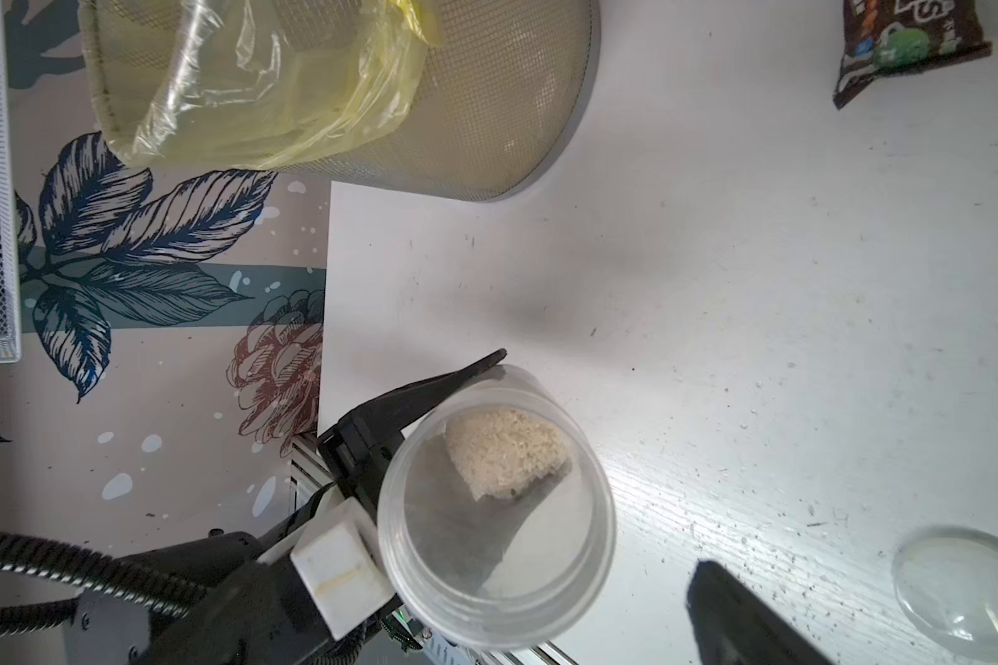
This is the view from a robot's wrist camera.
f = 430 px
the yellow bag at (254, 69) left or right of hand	left
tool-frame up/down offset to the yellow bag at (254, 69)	4 inches up
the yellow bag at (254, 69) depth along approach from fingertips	5 inches
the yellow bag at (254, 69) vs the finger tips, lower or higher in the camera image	higher
